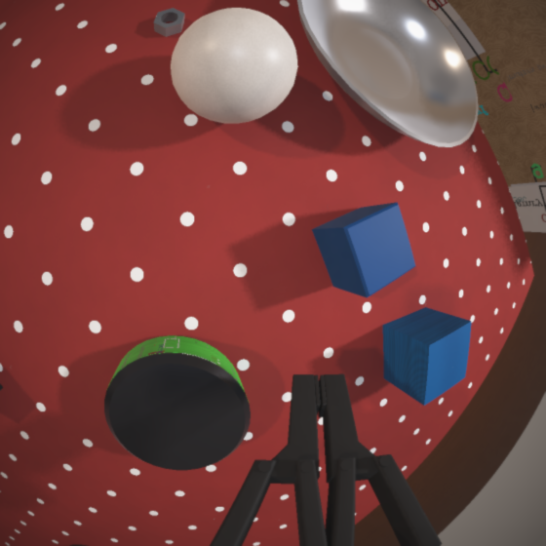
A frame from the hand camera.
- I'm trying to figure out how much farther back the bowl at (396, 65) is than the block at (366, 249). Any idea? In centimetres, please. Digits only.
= 3.6
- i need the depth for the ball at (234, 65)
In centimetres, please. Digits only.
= 9.2
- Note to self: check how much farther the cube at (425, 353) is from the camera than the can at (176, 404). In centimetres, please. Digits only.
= 3.1
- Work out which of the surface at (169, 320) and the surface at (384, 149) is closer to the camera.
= surface at (169, 320)
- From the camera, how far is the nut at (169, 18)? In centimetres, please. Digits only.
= 12.3
